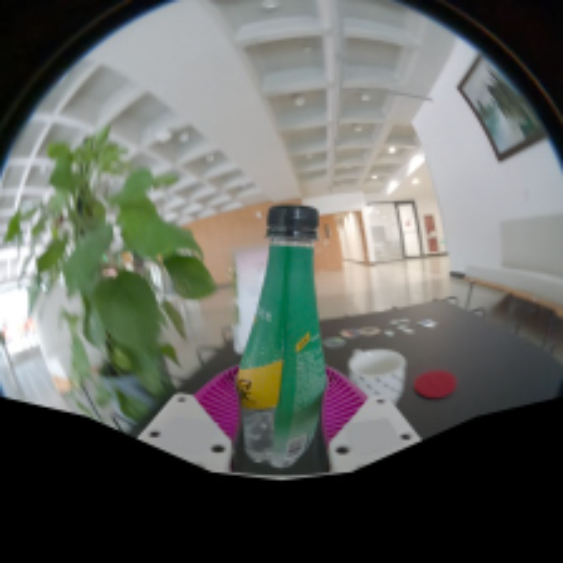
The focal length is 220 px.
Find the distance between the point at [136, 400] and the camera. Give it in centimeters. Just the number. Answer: 43
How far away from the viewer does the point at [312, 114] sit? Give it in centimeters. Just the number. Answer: 298
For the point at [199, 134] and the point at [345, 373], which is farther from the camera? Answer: point at [199, 134]
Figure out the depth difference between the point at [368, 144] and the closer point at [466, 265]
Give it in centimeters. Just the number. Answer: 148
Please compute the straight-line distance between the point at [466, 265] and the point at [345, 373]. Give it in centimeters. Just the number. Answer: 324
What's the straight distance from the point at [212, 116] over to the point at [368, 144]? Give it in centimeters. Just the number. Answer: 328
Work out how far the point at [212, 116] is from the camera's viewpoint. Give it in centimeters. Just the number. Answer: 235
